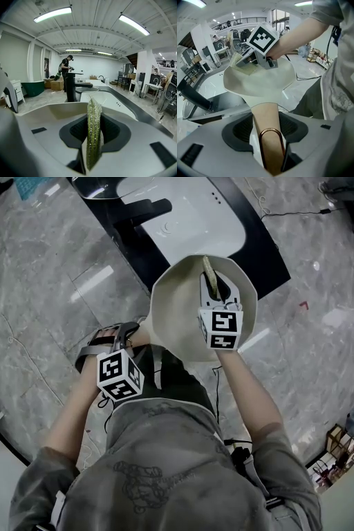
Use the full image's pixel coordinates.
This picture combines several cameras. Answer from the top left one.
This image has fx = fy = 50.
Prompt: Is it the case that the spot at pixel (78, 63) lies farther from the camera than the thin glittery green scrubber sheet at (94, 111)?
Options: Yes | No
Response: Yes

Prompt: farther from camera: the spot at pixel (141, 101) than the spot at pixel (73, 101)?
Options: Yes | No
Response: Yes

Prompt: Determine the distance from the spot at pixel (74, 65) to the thin glittery green scrubber sheet at (94, 111).
Options: 9.27 m | 5.14 m
Response: 5.14 m

Prompt: Hey, which is nearer the camera, the spot at pixel (74, 65) or the spot at pixel (67, 73)?
Options: the spot at pixel (67, 73) | the spot at pixel (74, 65)
Response: the spot at pixel (67, 73)

Prompt: Depth to the spot at pixel (127, 60), please.
Options: 8.26 m | 3.79 m
Response: 3.79 m

